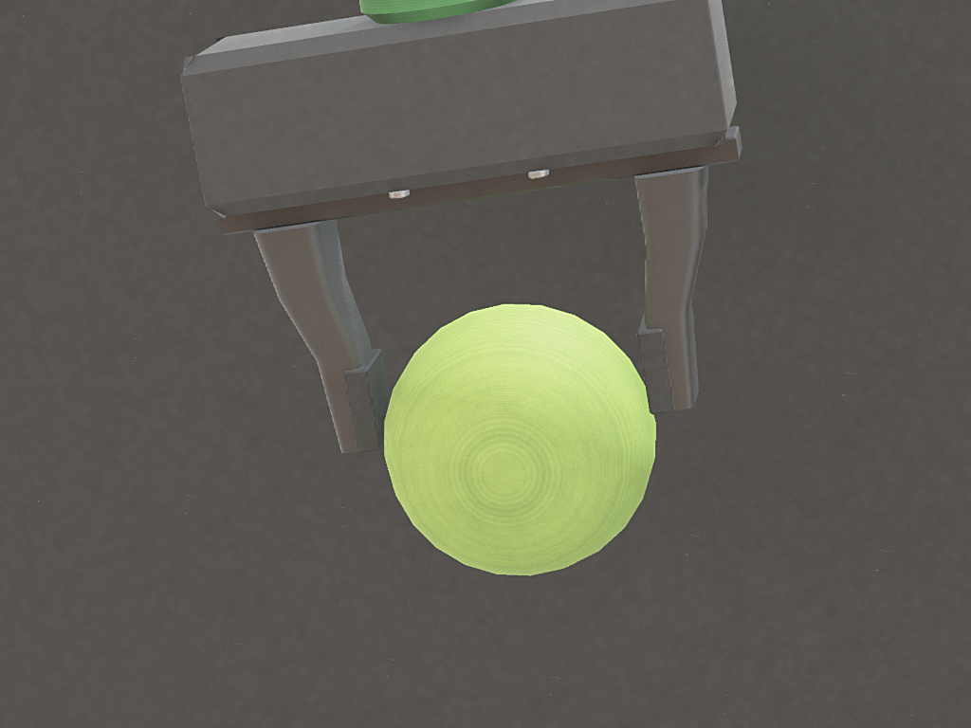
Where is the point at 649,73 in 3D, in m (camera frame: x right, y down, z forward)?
(0.038, -0.067, 0.676)

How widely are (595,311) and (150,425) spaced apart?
186mm

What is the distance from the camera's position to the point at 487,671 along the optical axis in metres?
0.97

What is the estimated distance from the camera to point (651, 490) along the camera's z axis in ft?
2.95

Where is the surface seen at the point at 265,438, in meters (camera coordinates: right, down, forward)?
(-0.072, 0.024, 0.959)

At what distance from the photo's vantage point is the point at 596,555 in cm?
92.3

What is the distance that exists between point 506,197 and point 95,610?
0.27m

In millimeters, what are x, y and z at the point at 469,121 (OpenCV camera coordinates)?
(-4, -57, 684)

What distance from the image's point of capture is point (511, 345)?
0.69 metres

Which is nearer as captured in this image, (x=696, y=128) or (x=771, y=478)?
(x=696, y=128)

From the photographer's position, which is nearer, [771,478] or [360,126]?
[360,126]

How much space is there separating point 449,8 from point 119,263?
11.50 inches

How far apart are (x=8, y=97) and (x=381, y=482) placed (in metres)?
0.17

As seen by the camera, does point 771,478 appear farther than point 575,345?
Yes

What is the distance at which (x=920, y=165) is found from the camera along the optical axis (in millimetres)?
792

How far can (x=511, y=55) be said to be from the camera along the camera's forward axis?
679 mm

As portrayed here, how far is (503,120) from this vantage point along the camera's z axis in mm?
683

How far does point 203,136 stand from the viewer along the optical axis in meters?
0.69

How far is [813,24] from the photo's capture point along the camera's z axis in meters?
0.78

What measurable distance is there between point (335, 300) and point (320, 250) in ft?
0.04

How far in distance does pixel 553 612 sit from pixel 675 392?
0.25 metres
